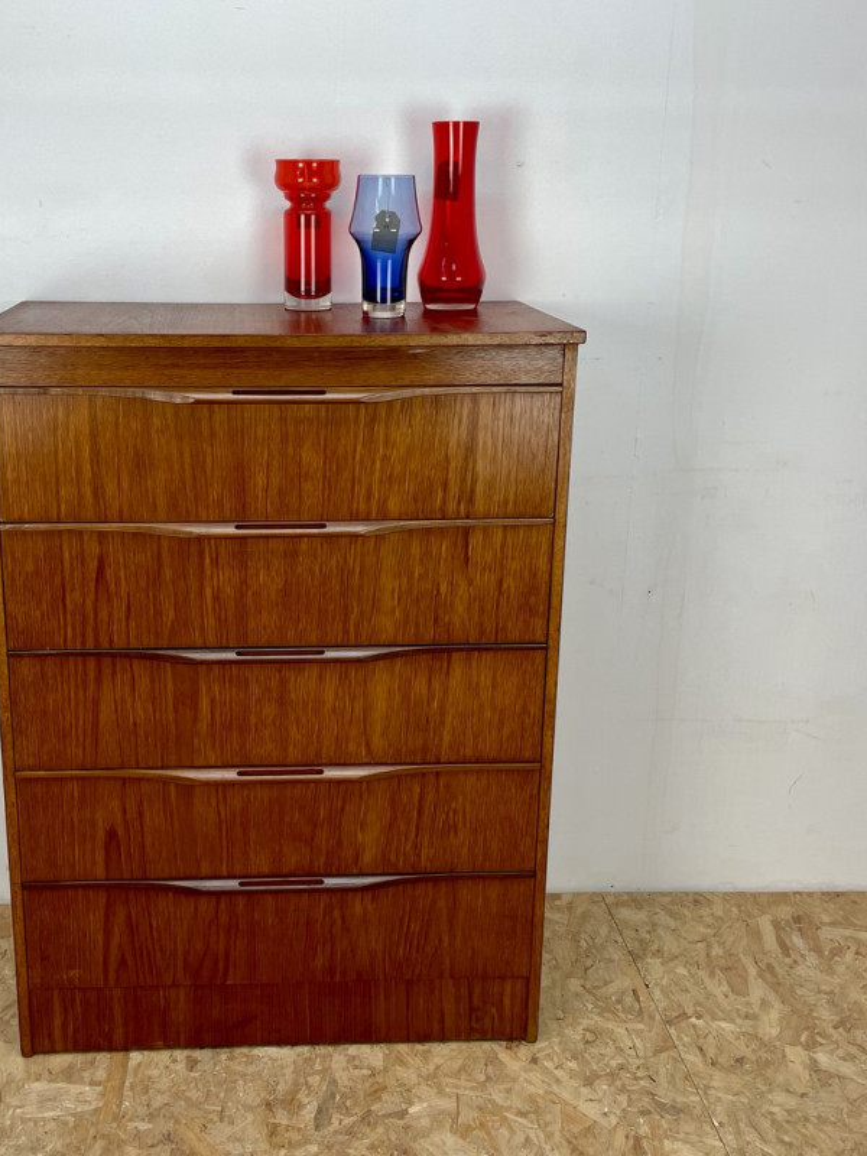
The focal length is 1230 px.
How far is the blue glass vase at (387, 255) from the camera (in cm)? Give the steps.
Edges: (384, 174), (384, 318)
True size ≈ 23.4 cm
Size in pixels = 318 − 174 = 144 px
Distance = focal length × true size ÷ size in pixels = 1230 × 23.4 ÷ 144 = 199.9 cm
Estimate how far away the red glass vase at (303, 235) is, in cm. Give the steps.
Edges: (307, 159), (307, 310)
True size ≈ 25.4 cm
Size in pixels = 310 − 159 = 151 px
Distance = focal length × true size ÷ size in pixels = 1230 × 25.4 ÷ 151 = 206.9 cm
